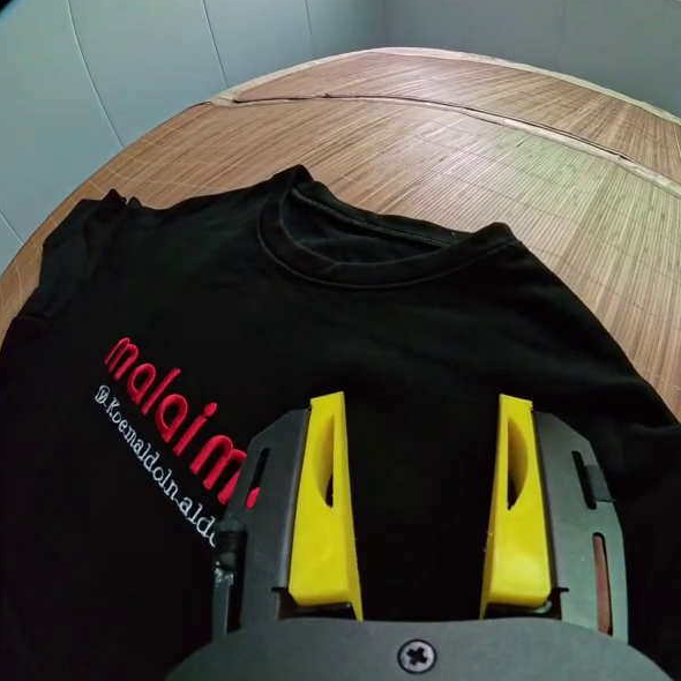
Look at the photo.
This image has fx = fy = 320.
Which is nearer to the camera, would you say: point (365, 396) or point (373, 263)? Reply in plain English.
In the depth comparison of point (365, 396) and point (373, 263), the closer one is point (365, 396).
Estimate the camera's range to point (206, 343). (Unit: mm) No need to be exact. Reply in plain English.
In this image, the depth of point (206, 343) is roughly 254 millimetres.
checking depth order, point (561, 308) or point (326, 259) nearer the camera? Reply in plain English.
Comparing point (561, 308) and point (326, 259), the smaller distance from the camera belongs to point (561, 308).
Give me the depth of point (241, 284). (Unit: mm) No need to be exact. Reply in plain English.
Looking through the camera, point (241, 284) is about 281 millimetres away.
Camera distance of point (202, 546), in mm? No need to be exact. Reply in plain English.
Relative to the camera, point (202, 546) sits at a depth of 165 millimetres.
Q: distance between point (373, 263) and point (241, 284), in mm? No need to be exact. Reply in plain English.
Measured in 3D, the distance from point (373, 263) to point (241, 284) is 113 millimetres.
